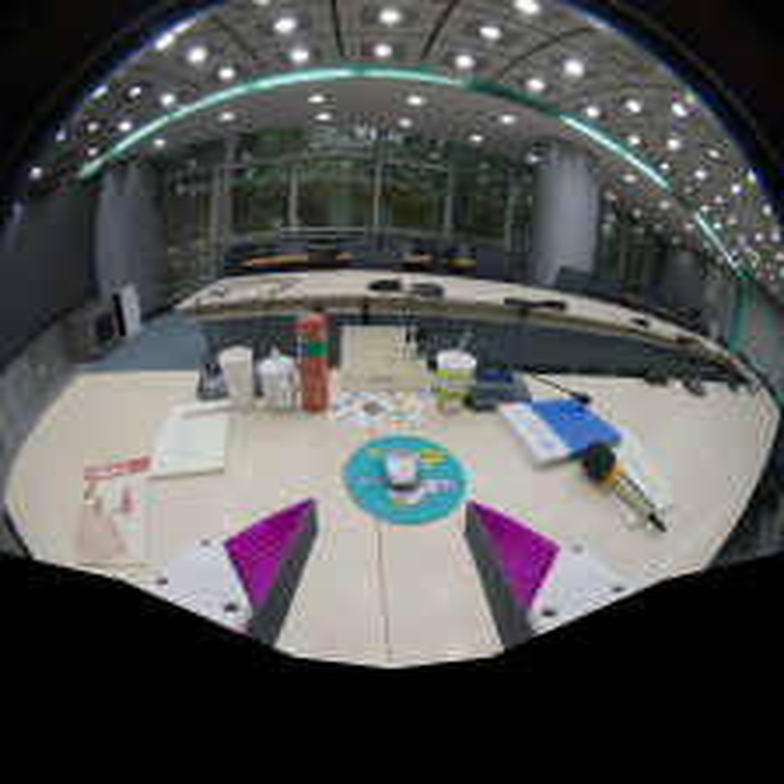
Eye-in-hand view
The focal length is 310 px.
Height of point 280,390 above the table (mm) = 64
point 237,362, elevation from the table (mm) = 132
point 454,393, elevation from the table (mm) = 67
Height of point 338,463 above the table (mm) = 0
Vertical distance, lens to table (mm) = 412
